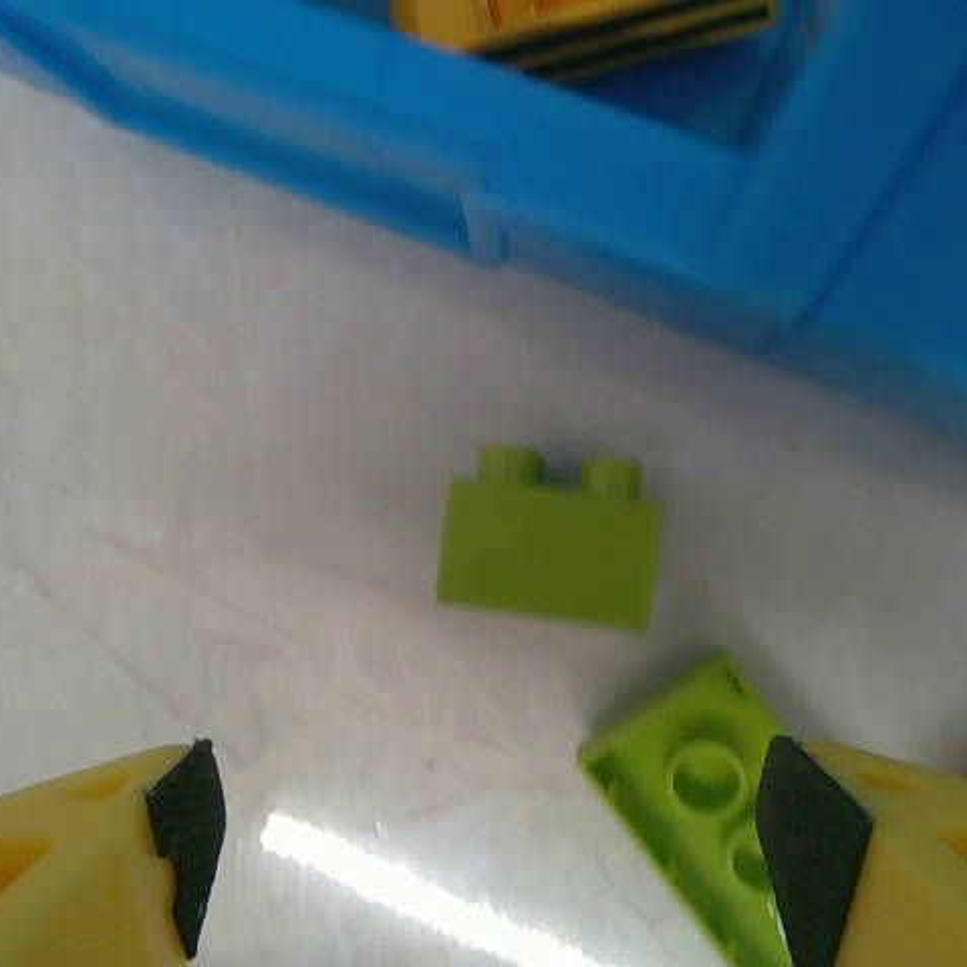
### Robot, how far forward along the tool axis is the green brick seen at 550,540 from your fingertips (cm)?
3.3 centimeters

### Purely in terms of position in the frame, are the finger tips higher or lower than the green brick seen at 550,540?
lower

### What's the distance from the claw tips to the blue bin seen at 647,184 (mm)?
71 millimeters

